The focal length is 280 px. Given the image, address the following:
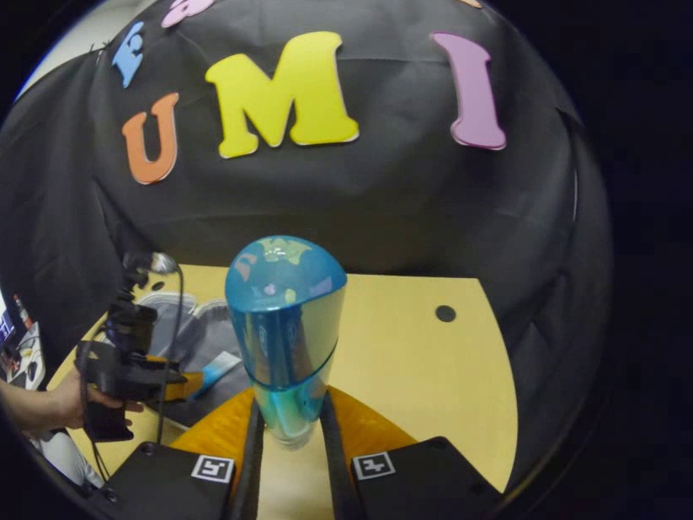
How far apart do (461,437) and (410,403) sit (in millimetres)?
121

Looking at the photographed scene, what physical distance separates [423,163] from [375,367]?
1.554 ft

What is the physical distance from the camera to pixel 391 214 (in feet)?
2.009

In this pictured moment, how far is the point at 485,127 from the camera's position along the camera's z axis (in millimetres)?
436

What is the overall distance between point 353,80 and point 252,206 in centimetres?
44.6

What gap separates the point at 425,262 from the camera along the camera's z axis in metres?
0.680

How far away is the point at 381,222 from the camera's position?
2.064 feet

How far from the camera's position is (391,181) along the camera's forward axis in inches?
22.00

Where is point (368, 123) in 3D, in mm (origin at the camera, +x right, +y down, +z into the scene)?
(60, -326, 492)

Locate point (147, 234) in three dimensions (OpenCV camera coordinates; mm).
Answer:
(-736, -116, 780)

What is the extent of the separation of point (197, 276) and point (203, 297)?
0.128 metres

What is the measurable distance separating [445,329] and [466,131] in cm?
47.3

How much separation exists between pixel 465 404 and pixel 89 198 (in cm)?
138.4

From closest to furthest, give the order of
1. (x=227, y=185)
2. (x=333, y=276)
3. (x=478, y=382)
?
(x=333, y=276), (x=478, y=382), (x=227, y=185)

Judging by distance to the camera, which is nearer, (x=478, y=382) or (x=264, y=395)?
(x=264, y=395)

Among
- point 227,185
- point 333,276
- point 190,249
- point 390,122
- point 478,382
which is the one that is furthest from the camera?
point 190,249

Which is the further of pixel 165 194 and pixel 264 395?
pixel 165 194

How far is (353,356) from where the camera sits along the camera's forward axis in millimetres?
470

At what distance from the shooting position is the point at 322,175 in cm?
57.9

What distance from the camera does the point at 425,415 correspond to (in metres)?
0.346

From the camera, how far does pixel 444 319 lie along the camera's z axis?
54.7 centimetres

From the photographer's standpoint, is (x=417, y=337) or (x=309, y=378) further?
(x=417, y=337)

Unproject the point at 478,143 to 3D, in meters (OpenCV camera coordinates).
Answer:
(0.300, -0.280, 0.468)
